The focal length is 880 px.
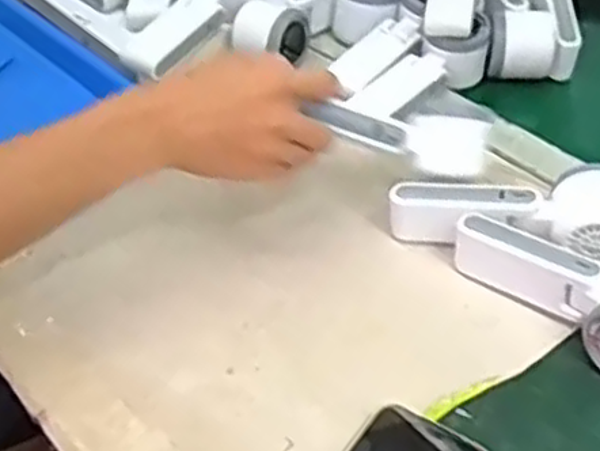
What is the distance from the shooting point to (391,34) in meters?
0.825

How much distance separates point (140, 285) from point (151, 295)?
0.58 inches

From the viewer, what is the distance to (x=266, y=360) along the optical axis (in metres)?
0.563

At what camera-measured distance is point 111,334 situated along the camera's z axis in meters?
0.591

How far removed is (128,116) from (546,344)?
0.308 meters

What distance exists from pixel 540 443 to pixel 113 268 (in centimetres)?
32.8

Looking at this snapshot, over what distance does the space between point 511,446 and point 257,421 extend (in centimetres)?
15.2

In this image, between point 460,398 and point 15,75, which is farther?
point 15,75

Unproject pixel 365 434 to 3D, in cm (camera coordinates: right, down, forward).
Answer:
(3.9, 12.2, 51.2)

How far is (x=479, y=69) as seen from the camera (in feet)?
2.685

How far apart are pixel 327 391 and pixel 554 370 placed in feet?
0.478

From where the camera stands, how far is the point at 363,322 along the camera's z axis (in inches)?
23.39

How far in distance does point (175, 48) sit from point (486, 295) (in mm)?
365

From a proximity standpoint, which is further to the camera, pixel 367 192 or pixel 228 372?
pixel 367 192

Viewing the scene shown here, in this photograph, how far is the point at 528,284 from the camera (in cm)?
59.7

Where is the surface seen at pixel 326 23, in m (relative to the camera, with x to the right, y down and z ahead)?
(0.026, -0.198, 0.881)

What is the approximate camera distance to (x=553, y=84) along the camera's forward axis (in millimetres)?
823

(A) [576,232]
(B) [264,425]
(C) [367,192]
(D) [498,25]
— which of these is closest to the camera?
(B) [264,425]

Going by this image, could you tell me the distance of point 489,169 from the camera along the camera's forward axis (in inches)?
28.11

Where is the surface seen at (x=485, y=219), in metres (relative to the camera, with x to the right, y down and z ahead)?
(0.127, -0.004, 0.609)

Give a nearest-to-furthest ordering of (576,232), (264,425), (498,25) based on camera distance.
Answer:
(264,425) → (576,232) → (498,25)

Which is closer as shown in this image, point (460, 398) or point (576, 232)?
point (460, 398)

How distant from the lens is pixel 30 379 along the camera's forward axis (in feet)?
1.845
